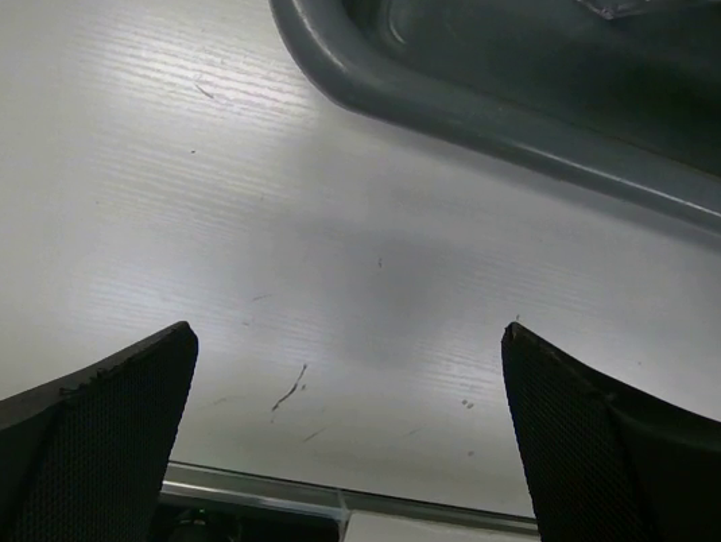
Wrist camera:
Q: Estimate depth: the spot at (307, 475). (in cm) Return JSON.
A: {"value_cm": 38}
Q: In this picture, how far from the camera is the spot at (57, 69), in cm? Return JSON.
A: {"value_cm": 30}
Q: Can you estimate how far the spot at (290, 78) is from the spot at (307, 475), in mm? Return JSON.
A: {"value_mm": 266}
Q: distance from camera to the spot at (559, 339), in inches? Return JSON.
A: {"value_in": 14}
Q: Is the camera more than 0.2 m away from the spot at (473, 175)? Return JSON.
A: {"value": true}
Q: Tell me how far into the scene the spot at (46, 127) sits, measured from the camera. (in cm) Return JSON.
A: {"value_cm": 30}
